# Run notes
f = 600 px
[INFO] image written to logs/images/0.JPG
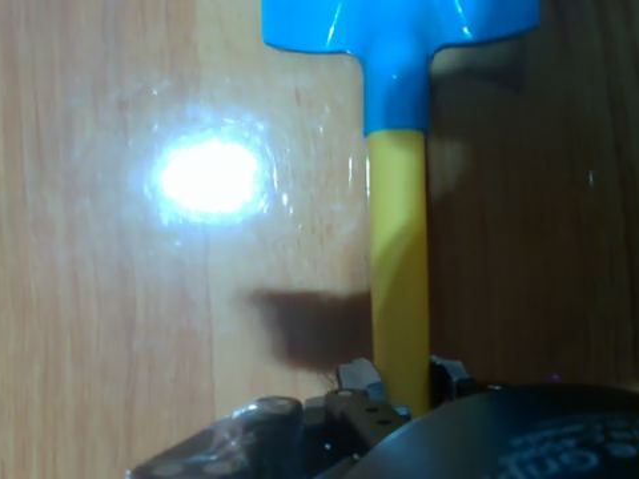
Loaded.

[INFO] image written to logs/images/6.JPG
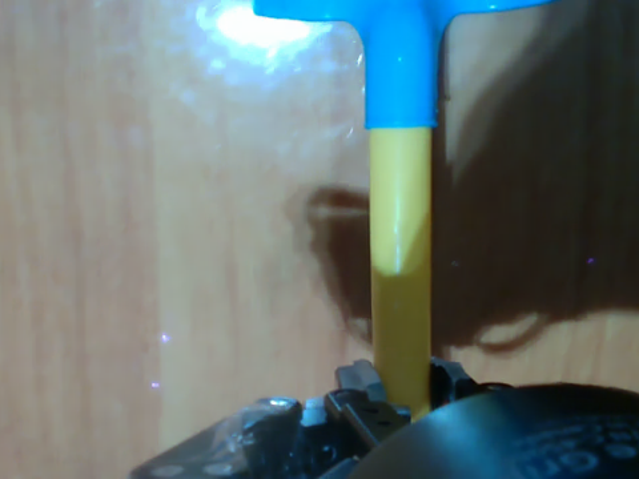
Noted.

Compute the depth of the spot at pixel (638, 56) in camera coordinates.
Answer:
That's 22.2 cm.
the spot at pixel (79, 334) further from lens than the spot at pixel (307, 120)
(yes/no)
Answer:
yes
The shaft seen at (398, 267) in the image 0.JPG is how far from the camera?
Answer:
The camera is 18.3 cm from the shaft seen at (398, 267) in the image 0.JPG.
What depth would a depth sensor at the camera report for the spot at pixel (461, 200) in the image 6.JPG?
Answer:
About 24.3 cm.
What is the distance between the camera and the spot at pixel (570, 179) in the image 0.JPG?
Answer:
About 24.5 cm.
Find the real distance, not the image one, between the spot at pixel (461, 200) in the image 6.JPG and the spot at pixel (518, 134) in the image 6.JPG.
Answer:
I'd say 3.2 cm.
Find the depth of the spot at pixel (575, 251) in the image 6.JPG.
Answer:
It's roughly 24.8 cm from the lens.
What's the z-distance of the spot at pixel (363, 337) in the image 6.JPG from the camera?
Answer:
I'd estimate 26.6 cm.
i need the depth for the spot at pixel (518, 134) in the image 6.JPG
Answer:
It's 23.3 cm away.
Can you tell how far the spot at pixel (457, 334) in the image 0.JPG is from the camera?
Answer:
Approximately 25.3 cm.
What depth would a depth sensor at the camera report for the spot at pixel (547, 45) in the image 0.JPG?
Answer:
Maybe 23.8 cm.
